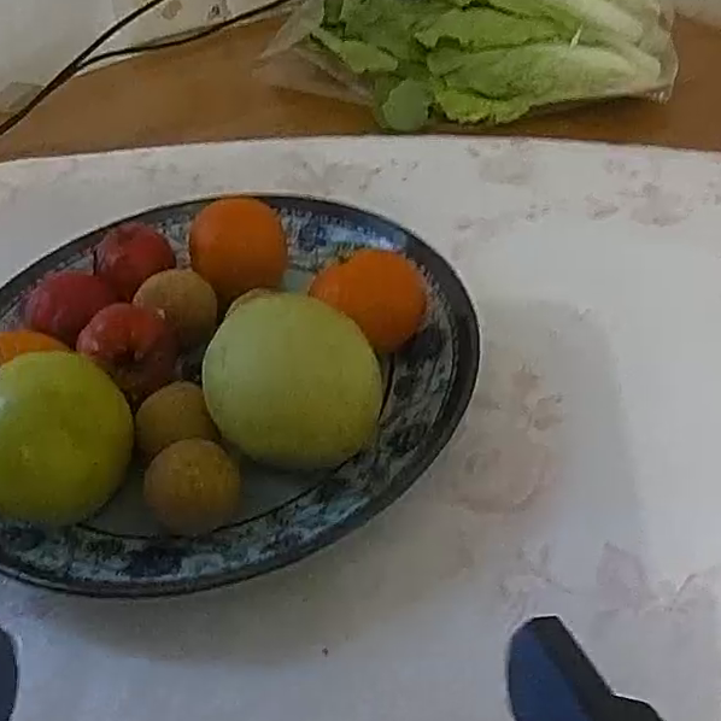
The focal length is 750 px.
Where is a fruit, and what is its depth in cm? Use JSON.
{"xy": [46, 437], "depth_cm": 17.7}
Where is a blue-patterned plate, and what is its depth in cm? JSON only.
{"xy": [119, 551], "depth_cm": 18.7}
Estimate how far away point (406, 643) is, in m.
0.16
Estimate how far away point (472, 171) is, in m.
0.31
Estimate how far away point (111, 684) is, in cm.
16.8
